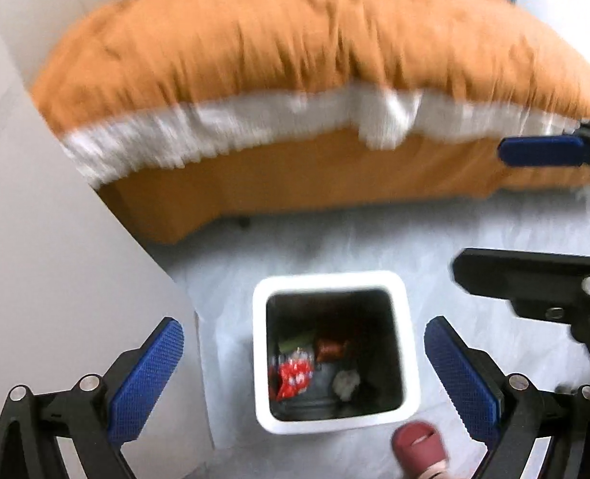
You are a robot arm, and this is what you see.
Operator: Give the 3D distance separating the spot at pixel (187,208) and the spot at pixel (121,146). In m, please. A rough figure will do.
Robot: Close to 0.23 m.
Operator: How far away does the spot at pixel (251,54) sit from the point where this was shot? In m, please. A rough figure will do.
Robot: About 0.33 m from the camera.
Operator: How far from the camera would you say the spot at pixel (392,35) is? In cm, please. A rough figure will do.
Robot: 35 cm or so.
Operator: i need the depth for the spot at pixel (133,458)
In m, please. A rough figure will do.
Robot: Its depth is about 0.21 m.
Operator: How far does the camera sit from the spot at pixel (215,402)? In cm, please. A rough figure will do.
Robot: 57 cm.
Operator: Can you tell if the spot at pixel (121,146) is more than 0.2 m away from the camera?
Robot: yep
